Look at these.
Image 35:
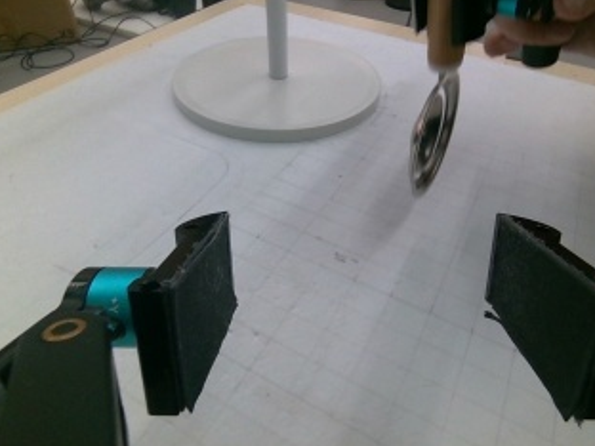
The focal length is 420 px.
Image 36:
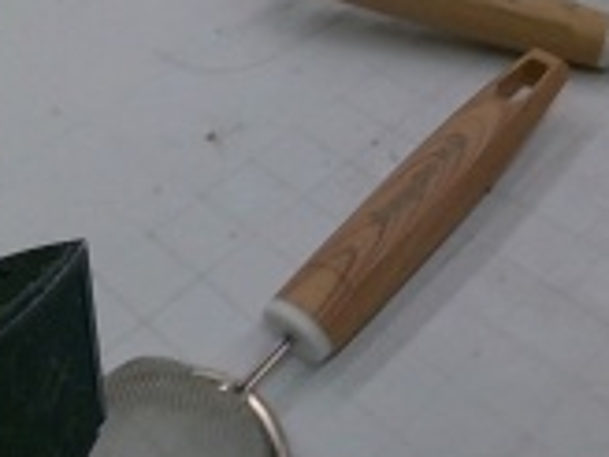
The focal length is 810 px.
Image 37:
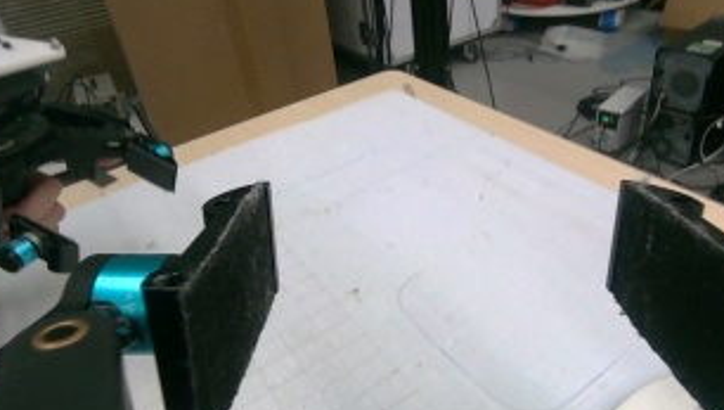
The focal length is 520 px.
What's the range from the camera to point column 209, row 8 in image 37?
I'd say 1.779 meters.
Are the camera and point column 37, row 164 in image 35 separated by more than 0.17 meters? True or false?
true
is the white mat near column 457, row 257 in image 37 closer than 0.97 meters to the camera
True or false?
true
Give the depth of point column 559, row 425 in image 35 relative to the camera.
Somewhere near 0.191 meters.
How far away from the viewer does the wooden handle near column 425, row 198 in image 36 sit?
Roughly 0.210 meters from the viewpoint.
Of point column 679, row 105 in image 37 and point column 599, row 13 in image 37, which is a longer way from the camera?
I'd go with point column 599, row 13 in image 37.
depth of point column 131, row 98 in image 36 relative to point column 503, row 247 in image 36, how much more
It's 0.061 meters farther away.
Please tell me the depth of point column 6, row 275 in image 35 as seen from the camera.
0.255 meters from the camera.
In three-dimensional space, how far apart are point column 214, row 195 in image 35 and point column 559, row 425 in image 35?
It's about 0.249 meters.
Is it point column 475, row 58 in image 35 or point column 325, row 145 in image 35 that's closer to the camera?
The closer one is point column 325, row 145 in image 35.
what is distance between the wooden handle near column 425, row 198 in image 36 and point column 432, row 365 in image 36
Looks like 0.044 meters.
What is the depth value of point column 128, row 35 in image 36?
Approximately 0.307 meters.
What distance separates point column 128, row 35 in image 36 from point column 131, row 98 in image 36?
They're about 0.038 meters apart.
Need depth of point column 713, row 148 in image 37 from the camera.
Point column 713, row 148 in image 37 sits about 1.499 meters away.
